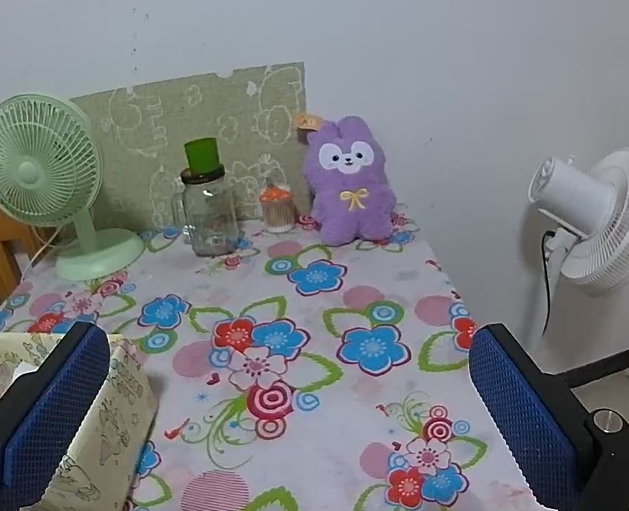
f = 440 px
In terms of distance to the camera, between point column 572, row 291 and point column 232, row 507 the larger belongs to point column 572, row 291.
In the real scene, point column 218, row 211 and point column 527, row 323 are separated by 81.3 cm, point to point.
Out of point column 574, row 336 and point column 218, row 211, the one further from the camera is point column 574, row 336.
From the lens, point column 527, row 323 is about 101.3 cm away.
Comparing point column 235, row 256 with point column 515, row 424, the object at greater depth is point column 235, row 256.
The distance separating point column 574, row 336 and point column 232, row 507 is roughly 110.0 cm.
